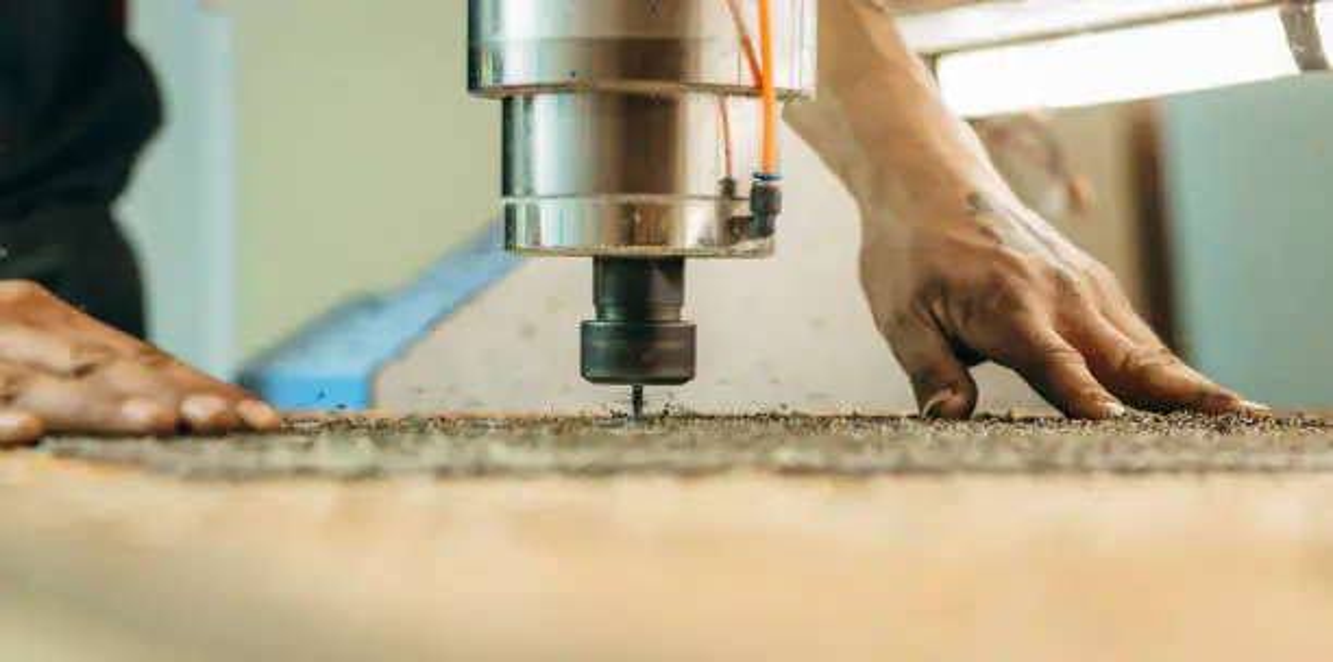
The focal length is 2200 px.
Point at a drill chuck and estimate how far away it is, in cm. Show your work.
Pixel: (639, 323)
Edge pixels: (637, 260), (639, 382)
Apparent size = sqrt((639 - 637)^2 + (382 - 260)^2) = 122 px
Real size ≈ 4.5 cm
Distance = focal length * real size / apparent size = 2200 * 4.5 / 122 = 81.1 cm
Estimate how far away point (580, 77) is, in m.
0.783
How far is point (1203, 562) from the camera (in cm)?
53.8
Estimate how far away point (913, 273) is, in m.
0.991
